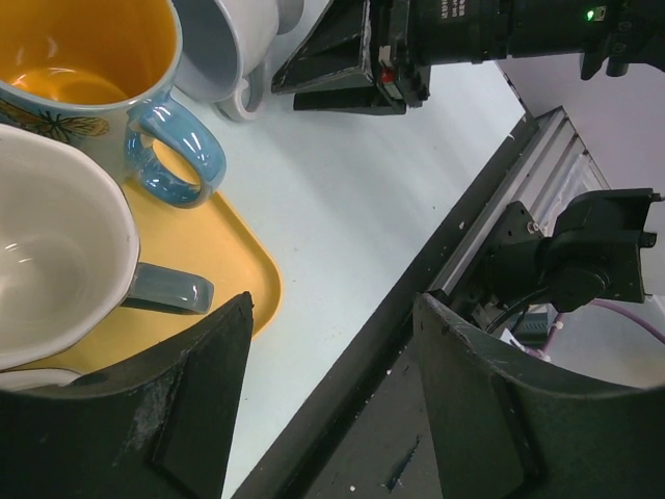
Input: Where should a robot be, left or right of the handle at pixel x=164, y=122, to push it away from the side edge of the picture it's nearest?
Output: Left
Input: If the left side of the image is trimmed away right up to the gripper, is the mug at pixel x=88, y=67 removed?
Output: Yes
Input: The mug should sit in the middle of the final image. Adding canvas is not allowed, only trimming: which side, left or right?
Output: Right
